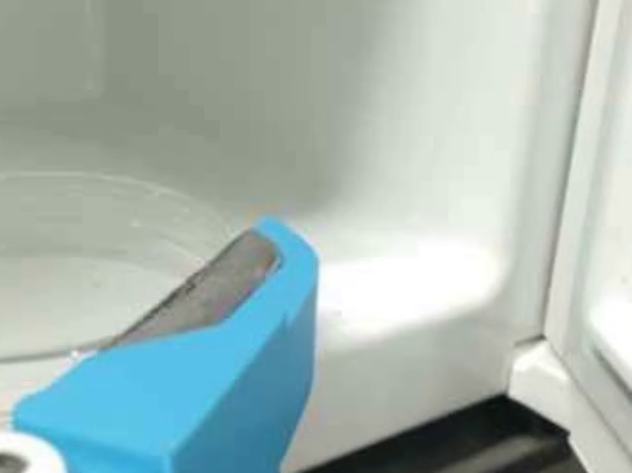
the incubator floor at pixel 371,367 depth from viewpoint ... 217 millimeters
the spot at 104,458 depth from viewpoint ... 74 millimeters
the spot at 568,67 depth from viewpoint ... 221 millimeters
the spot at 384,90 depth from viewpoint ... 266 millimeters
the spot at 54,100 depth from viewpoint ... 439 millimeters
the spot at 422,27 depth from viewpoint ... 248 millimeters
